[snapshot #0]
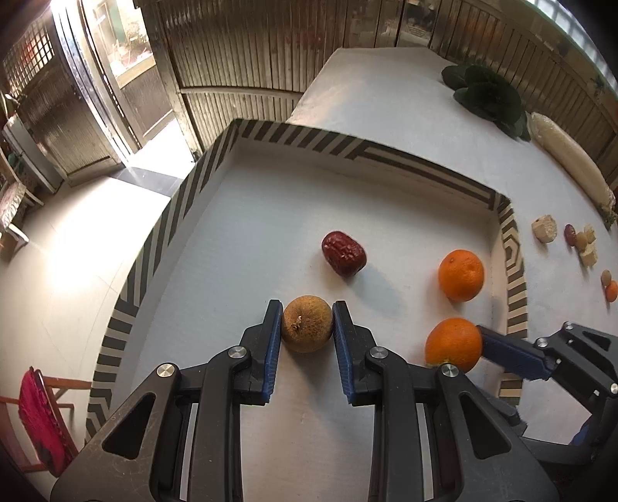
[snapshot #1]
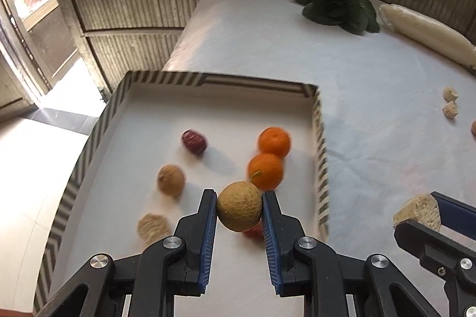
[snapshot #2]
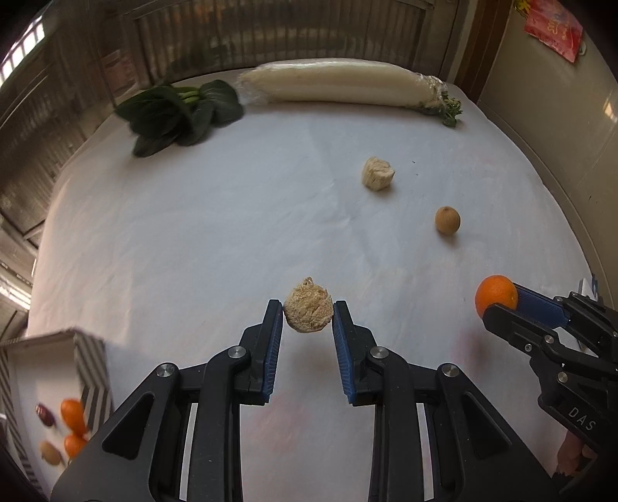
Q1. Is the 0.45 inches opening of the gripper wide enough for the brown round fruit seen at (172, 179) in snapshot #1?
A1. no

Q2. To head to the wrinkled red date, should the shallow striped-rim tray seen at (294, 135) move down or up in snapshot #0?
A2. down

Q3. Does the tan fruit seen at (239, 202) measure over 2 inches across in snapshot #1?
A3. no

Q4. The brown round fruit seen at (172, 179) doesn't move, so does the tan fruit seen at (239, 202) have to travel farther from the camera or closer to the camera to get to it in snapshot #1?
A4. farther

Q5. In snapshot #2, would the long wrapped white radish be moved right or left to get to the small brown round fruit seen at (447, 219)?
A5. right

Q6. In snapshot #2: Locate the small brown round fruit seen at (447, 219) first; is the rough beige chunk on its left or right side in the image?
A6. left

